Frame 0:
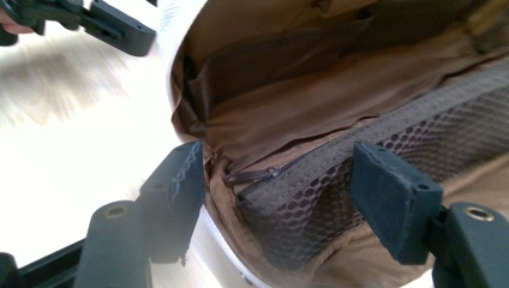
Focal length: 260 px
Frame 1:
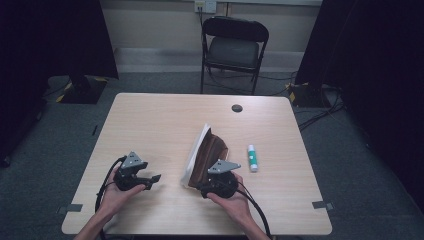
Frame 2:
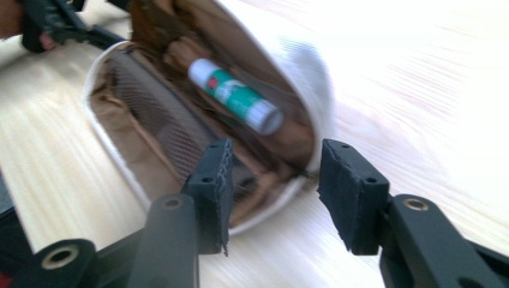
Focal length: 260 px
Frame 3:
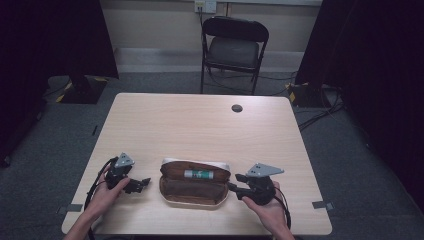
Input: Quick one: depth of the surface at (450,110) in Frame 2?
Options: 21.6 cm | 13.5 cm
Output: 21.6 cm
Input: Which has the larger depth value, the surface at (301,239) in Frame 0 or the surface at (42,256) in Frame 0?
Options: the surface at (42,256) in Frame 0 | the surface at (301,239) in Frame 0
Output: the surface at (42,256) in Frame 0
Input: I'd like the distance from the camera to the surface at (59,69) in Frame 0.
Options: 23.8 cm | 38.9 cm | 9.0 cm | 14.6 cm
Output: 23.8 cm
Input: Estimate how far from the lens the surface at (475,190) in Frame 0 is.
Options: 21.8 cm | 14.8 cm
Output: 14.8 cm
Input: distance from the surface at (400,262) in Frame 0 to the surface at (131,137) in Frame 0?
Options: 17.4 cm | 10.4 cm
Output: 17.4 cm
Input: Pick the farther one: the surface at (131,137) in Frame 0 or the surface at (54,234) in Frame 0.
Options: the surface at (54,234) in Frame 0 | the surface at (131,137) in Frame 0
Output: the surface at (131,137) in Frame 0
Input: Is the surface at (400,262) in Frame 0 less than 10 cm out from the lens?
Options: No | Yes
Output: Yes
